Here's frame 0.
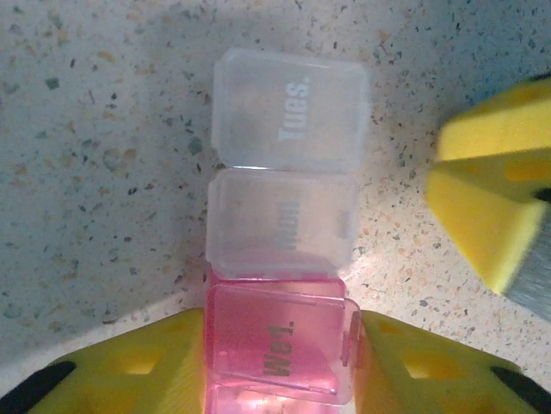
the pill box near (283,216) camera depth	87 millimeters
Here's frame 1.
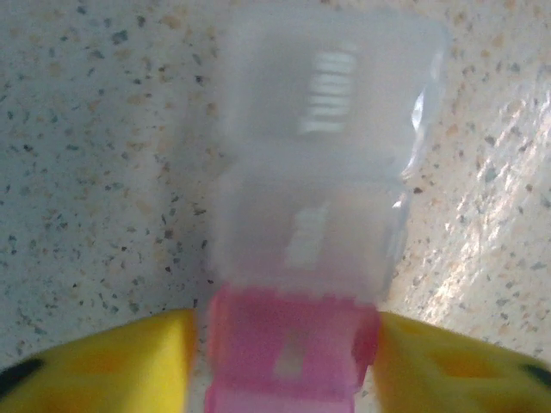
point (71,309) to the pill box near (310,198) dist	91 millimeters
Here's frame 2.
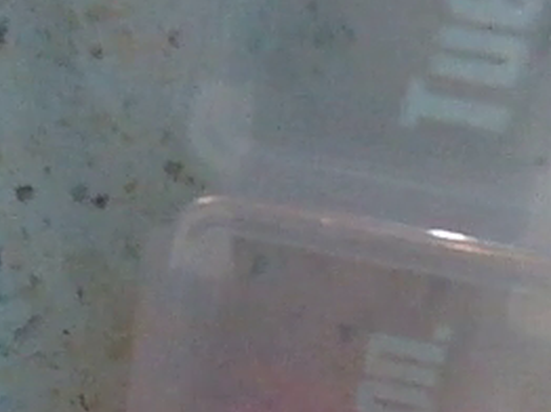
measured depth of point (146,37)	81 millimeters
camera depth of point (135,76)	82 millimeters
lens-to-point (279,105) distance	80 millimeters
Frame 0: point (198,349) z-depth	80 millimeters
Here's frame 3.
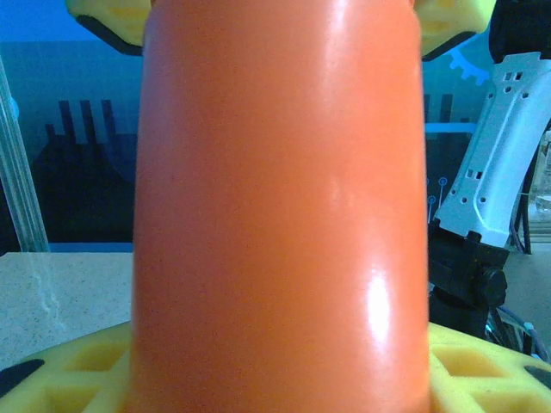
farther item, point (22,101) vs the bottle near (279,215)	point (22,101)
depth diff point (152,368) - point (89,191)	-658 millimeters
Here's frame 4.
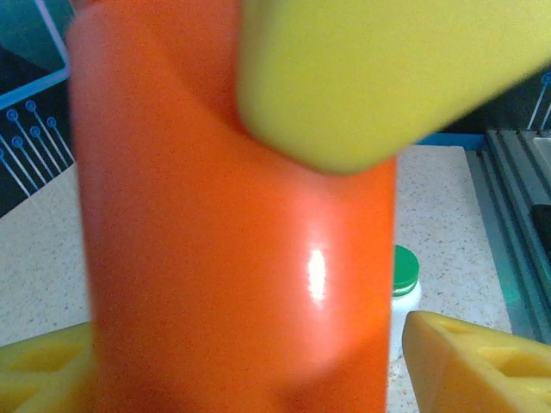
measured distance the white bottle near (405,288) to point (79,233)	451 millimeters
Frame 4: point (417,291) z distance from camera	241 millimeters
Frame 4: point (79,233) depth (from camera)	481 millimeters
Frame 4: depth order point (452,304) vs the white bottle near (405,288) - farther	point (452,304)
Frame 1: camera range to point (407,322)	83 millimeters
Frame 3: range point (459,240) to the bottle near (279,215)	366 millimeters
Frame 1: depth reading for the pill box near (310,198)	86 millimeters
